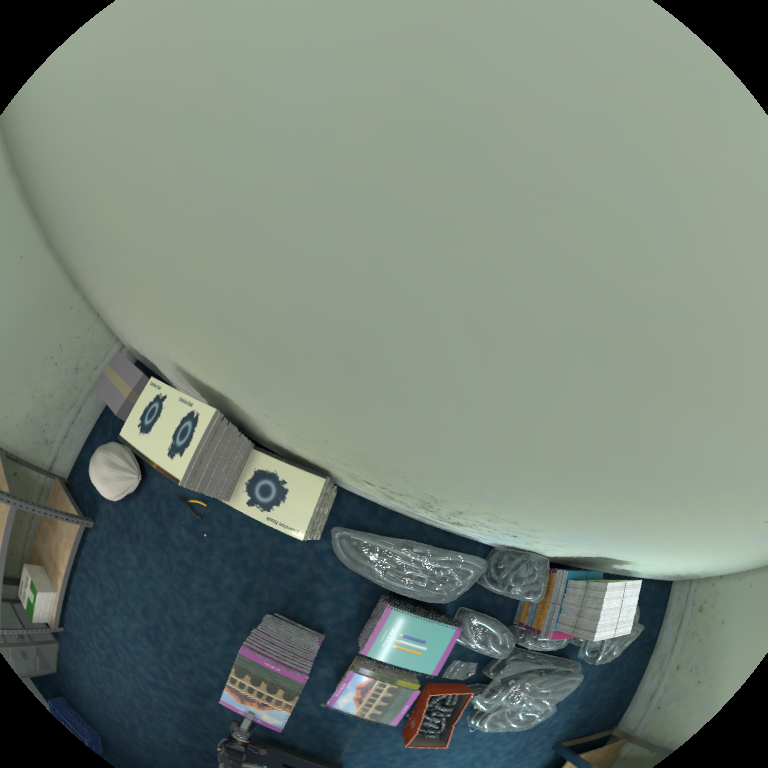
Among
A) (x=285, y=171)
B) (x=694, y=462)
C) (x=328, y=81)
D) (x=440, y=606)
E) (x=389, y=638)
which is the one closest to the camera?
(x=328, y=81)

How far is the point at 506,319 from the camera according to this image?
0.486ft

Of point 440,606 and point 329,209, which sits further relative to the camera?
point 440,606

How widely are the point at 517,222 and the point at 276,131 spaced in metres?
0.13

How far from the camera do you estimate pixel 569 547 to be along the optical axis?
23.09 inches

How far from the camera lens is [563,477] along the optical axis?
10.65 inches

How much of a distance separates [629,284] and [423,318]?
0.409ft

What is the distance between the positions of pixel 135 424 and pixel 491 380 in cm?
86.7

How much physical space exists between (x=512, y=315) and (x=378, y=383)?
15.3cm

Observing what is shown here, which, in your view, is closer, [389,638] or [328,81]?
[328,81]

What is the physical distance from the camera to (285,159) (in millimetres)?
112

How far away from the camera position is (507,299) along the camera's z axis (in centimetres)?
13.7

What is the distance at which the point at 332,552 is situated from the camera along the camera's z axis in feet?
3.17

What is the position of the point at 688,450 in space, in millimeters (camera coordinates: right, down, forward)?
(269, 59, 139)

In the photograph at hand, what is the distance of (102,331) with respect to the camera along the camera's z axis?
980 millimetres

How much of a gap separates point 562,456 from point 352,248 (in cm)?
26.2

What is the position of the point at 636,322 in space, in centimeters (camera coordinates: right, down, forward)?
(13.3, -3.2, 10.4)

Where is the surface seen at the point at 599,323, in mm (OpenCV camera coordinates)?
(115, -32, 118)

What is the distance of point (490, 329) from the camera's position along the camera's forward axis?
0.524 feet

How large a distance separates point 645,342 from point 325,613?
1.23 meters

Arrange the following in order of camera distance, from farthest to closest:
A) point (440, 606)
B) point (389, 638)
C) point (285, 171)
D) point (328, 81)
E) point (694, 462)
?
point (440, 606) → point (389, 638) → point (694, 462) → point (285, 171) → point (328, 81)

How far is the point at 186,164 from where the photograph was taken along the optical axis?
0.410 feet

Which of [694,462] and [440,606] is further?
[440,606]
